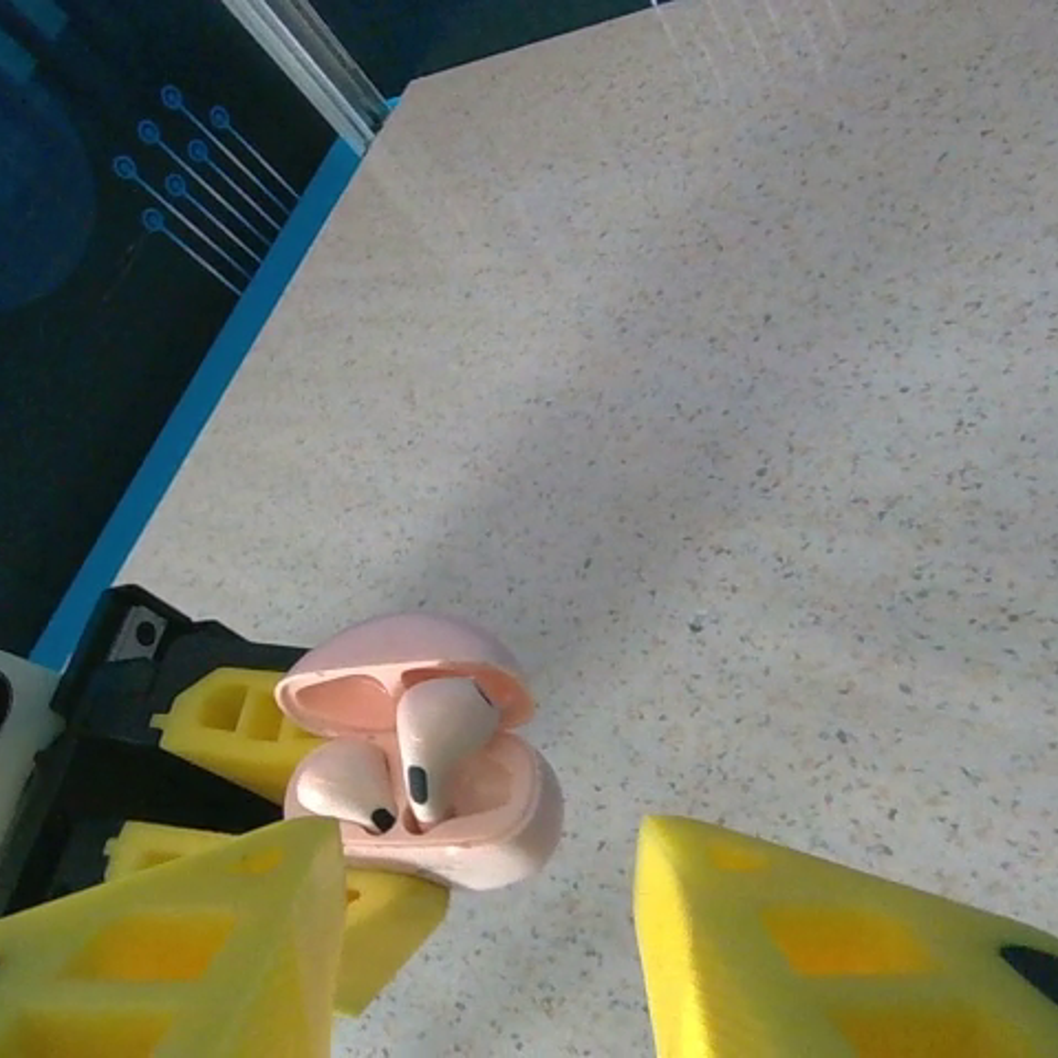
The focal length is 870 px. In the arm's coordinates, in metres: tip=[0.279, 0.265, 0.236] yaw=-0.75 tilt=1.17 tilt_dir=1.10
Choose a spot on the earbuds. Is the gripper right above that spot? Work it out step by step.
Earbuds: at (424, 768)
Spot straight below the gripper: (922, 1042)
Gap right in the image ≈ -0.027 m
Gap up in the image ≈ 0.024 m
Image right, in the arm's axes = (cos(yaw), sin(yaw)) = (cos(-0.75), sin(-0.75)) = (0.732, -0.682)
Image up, in the arm's axes = (-sin(yaw), cos(yaw)) = (0.682, 0.732)
Move = gap right · image right + gap up · image up = -0.027 · (0.732, -0.682) + 0.024 · (0.682, 0.732) = (-0.003, 0.036) m
Goal = tip + move = (0.279, 0.265) + (-0.003, 0.036) = (0.276, 0.301) m
Length of the move = √((-0.003)² + 0.036²) = 0.036 m
Lined up (within 0.02 m)? 0.036 ≥ 0.02, so no
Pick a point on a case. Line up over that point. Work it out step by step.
Case: at (472, 827)
Spot straight below the gripper: (922, 1042)
Gap right in the image ≈ -0.026 m
Gap up in the image ≈ 0.018 m
Image right, in the arm's axes = (cos(yaw), sin(yaw)) = (cos(-0.75), sin(-0.75)) = (0.732, -0.682)
Image up, in the arm's axes = (-sin(yaw), cos(yaw)) = (0.682, 0.732)
Move = gap right · image right + gap up · image up = -0.026 · (0.732, -0.682) + 0.018 · (0.682, 0.732) = (-0.007, 0.031) m
Goal = tip + move = (0.279, 0.265) + (-0.007, 0.031) = (0.272, 0.296) m
Length of the move = √((-0.007)² + 0.031²) = 0.032 m
Lined up to begin with (within 0.02 m)? 0.032 ≥ 0.02, so no
